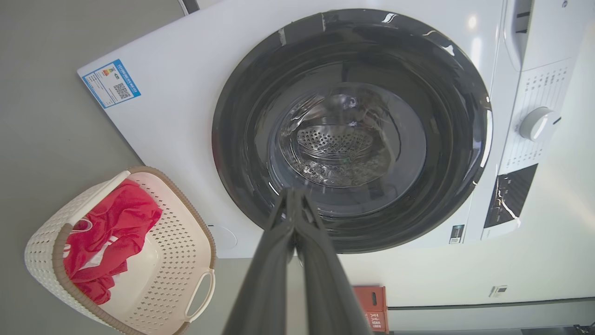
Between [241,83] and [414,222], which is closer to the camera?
[241,83]

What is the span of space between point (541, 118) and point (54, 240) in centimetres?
71.9

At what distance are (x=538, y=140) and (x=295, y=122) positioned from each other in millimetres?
433

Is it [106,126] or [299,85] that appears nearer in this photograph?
[299,85]

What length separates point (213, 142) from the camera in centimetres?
44.1

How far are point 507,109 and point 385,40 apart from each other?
246mm

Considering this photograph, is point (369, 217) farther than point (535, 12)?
Yes

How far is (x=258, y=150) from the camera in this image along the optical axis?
0.456 m

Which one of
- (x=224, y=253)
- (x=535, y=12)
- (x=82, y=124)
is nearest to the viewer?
(x=535, y=12)

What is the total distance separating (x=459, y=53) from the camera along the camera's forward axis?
0.298 metres

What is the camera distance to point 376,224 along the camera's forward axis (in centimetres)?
50.7

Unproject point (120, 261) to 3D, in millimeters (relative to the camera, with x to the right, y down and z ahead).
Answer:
(-318, 182, 402)

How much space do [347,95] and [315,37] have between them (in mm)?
125

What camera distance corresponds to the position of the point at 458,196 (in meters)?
0.422

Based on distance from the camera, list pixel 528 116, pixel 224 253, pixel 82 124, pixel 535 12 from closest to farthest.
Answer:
pixel 535 12 < pixel 528 116 < pixel 82 124 < pixel 224 253

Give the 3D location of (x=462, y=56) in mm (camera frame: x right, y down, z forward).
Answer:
(224, -142, 300)

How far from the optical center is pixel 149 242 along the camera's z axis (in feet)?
1.769

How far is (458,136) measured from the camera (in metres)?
0.367

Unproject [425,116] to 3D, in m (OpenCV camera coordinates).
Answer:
(0.215, -0.075, 0.375)

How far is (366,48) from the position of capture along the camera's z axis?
0.310m

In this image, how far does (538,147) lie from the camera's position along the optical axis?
0.388 m

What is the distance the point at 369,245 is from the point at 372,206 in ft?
0.309

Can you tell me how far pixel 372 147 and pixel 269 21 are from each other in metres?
0.296
